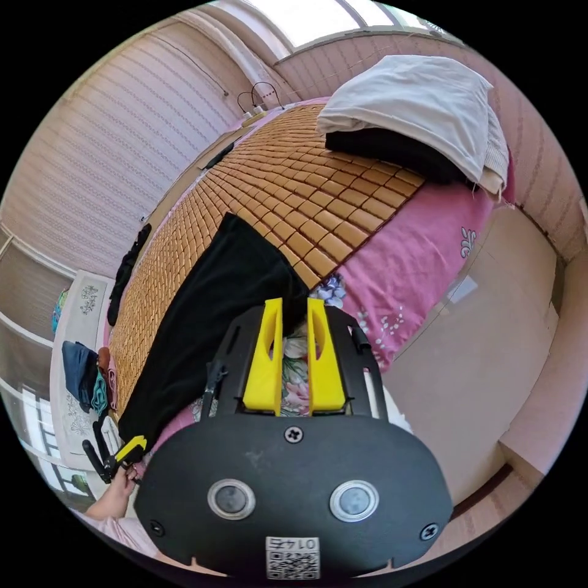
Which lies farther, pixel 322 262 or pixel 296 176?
pixel 296 176

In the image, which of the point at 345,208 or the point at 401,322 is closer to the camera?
the point at 401,322

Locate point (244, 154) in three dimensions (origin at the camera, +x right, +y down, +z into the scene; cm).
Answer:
(-18.2, -51.3, 45.9)

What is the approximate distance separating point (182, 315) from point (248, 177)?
35.6 centimetres

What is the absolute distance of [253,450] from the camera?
1.53 inches

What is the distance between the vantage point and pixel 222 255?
27.5 centimetres

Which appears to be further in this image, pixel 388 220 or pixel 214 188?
pixel 214 188

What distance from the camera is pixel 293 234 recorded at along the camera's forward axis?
224 mm

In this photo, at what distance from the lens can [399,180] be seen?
0.552 ft

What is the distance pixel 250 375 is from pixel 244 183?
1.441 feet

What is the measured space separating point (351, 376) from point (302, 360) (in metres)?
0.111

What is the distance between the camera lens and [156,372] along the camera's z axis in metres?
0.285

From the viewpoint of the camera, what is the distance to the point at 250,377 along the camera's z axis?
6.7cm

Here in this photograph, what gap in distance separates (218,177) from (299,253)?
54.5 cm

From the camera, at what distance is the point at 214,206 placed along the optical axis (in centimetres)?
39.2

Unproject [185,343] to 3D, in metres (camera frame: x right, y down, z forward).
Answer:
(-0.192, 0.074, 0.257)

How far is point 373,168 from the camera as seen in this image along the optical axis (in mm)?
190

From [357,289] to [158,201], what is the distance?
1.993 meters

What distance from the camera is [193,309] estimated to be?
0.887 ft

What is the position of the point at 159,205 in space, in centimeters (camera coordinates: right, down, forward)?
(-118.2, -82.2, 107.5)

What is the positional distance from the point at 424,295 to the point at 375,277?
5.9cm

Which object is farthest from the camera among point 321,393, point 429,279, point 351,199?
point 351,199

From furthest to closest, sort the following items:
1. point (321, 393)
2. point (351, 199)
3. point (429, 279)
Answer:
point (351, 199), point (429, 279), point (321, 393)
